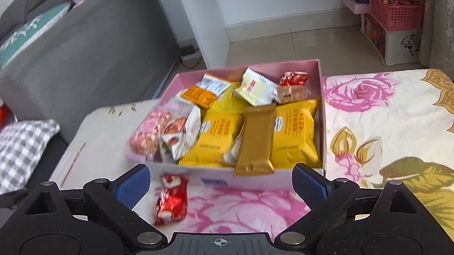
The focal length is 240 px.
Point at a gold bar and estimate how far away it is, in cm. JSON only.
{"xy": [255, 144], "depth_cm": 25.6}
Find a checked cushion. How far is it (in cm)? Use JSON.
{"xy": [15, 153], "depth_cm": 38.9}
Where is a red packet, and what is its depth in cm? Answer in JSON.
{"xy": [172, 199], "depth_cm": 27.0}
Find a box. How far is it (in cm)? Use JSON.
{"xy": [321, 111], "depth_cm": 28.1}
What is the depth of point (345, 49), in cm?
96.4
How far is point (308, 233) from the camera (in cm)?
5.8
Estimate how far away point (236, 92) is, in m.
0.33
